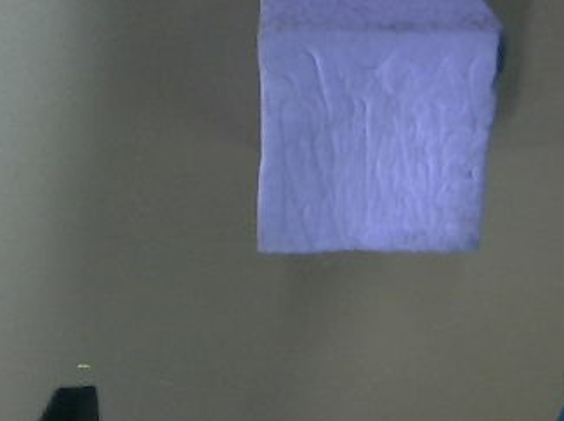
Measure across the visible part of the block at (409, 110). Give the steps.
True size ≈ 5.5 cm
Edge pixels: (262, 110), (493, 110)
Size in pixels = 493 − 262 = 231 px
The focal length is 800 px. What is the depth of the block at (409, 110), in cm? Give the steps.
Distance from the camera = focal length × true size ÷ size in pixels = 800 × 5.5 ÷ 231 = 19.0 cm
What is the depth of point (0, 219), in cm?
27.3
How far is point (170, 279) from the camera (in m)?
0.283
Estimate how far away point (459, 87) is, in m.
0.190
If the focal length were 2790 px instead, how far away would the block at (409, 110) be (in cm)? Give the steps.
Distance from the camera = focal length × true size ÷ size in pixels = 2790 × 5.5 ÷ 231 = 66.4 cm
